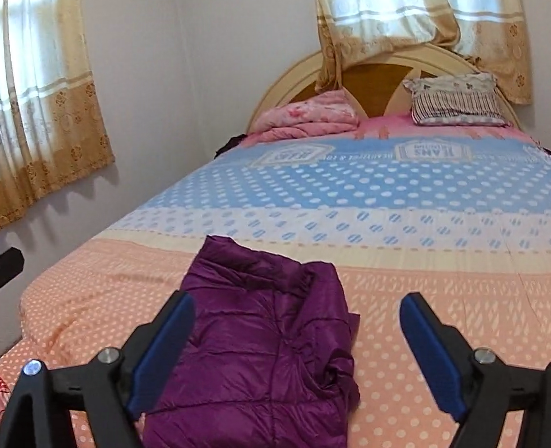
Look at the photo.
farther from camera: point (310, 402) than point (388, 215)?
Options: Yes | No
No
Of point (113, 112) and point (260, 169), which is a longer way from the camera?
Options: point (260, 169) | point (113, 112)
point (113, 112)
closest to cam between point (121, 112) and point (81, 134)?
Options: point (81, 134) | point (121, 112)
point (81, 134)
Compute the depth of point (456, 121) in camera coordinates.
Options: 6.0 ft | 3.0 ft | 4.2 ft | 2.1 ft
4.2 ft
